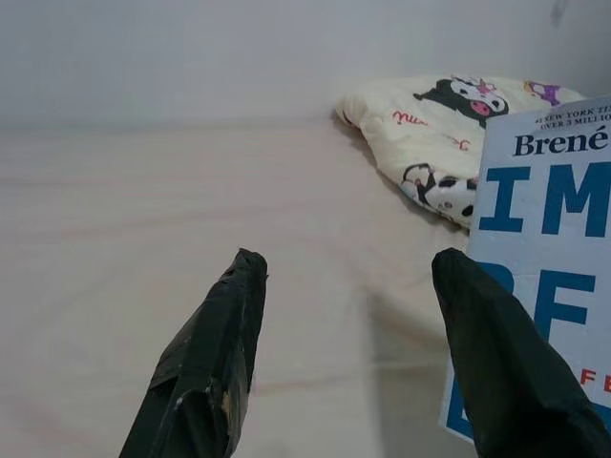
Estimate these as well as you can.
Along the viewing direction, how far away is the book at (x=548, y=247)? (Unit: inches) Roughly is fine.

8 in.

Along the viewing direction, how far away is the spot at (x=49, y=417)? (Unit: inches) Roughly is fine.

12 in.

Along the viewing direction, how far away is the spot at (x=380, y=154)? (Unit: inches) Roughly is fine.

26 in.

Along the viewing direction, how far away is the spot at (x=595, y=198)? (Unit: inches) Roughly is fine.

8 in.

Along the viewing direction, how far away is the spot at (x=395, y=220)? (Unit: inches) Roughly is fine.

22 in.

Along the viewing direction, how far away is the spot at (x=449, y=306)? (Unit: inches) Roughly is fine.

4 in.

